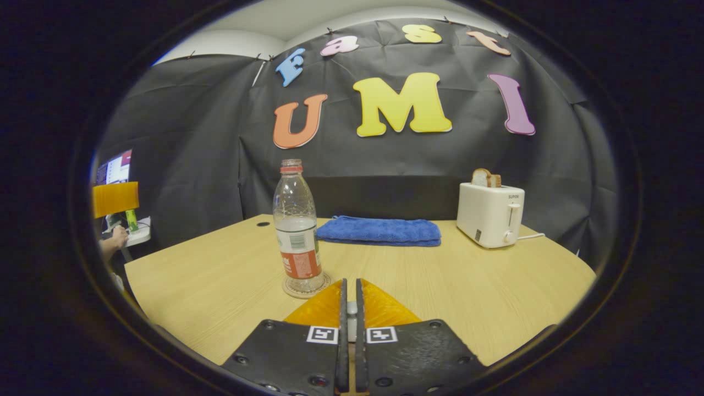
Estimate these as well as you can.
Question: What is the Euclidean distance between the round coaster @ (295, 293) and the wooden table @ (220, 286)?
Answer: Approximately 6.3 inches.

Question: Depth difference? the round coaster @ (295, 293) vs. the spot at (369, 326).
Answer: Approximately 7.2 inches.

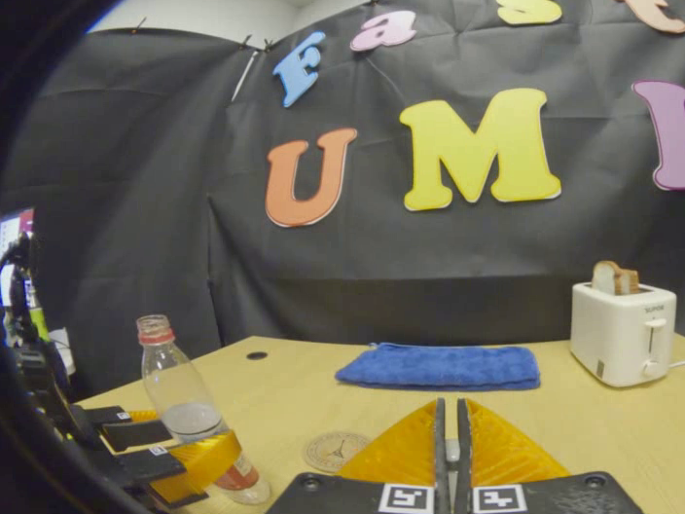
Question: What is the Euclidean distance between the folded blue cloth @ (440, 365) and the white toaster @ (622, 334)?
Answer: Approximately 12.5 inches.

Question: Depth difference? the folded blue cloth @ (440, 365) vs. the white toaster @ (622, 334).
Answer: Approximately 8.3 inches.

